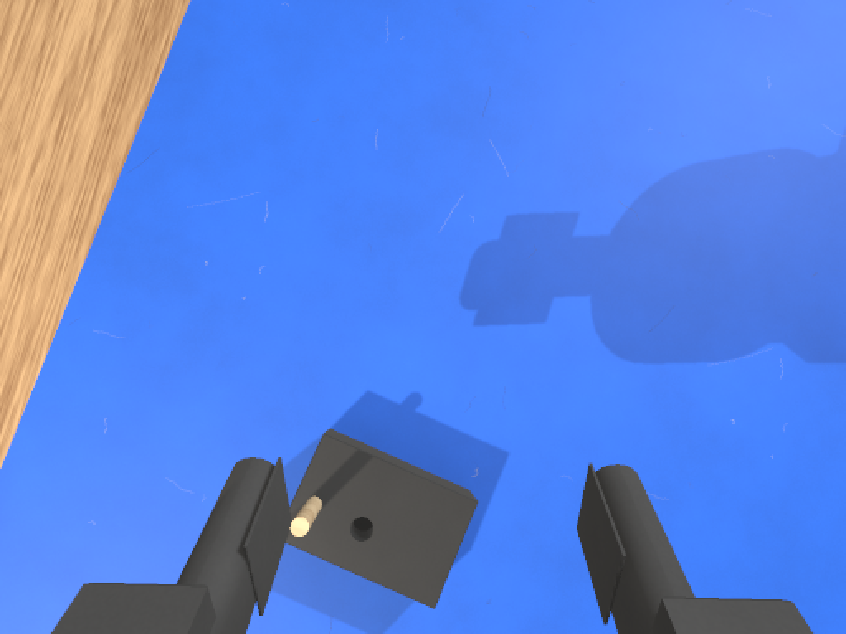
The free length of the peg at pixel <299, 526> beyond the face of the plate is 3.4 centimeters.
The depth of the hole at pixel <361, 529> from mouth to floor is 1.5 centimeters.
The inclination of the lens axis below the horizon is 82°.
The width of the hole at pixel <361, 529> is 0.9 centimeters.
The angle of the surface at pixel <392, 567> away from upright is 90°.
